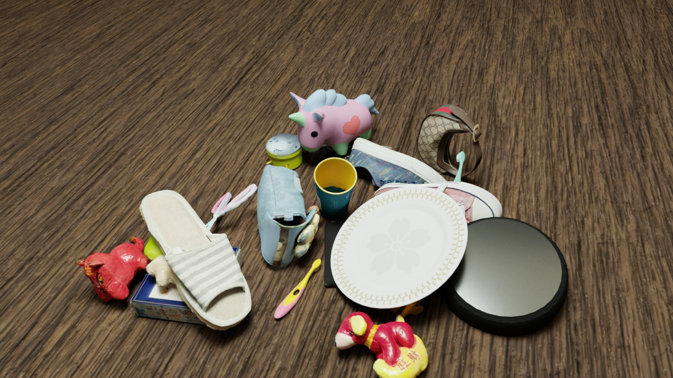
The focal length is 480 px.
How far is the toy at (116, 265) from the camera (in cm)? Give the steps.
Opposite edges: (77, 264), (141, 238)
Physical size across the view: about 11.9 cm
Size in pixels = sqrt((141 - 77)^2 + (264 - 238)^2) = 69 px
Depth = focal length * physical size / size in pixels = 480 * 11.9 / 69 = 82.8 cm
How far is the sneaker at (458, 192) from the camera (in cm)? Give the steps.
Opposite edges: (386, 184), (501, 216)
Physical size across the view: about 22.1 cm
Size in pixels = sqrt((501 - 386)^2 + (216 - 184)^2) = 119 px
Depth = focal length * physical size / size in pixels = 480 * 22.1 / 119 = 89.1 cm
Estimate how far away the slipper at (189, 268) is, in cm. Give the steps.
Opposite edges: (140, 209), (250, 309)
Physical size across the view: about 24.4 cm
Size in pixels = sqrt((250 - 140)^2 + (309 - 209)^2) = 149 px
Depth = focal length * physical size / size in pixels = 480 * 24.4 / 149 = 78.6 cm
